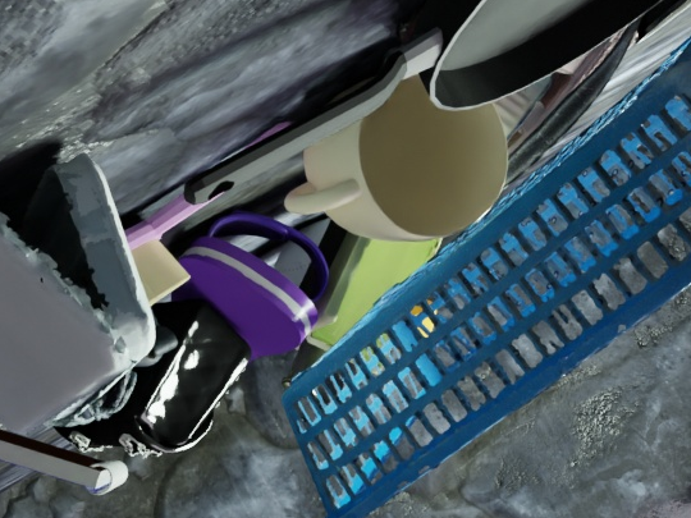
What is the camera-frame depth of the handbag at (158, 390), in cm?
93.0
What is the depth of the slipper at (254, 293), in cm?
92.4
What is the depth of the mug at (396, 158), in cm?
67.6
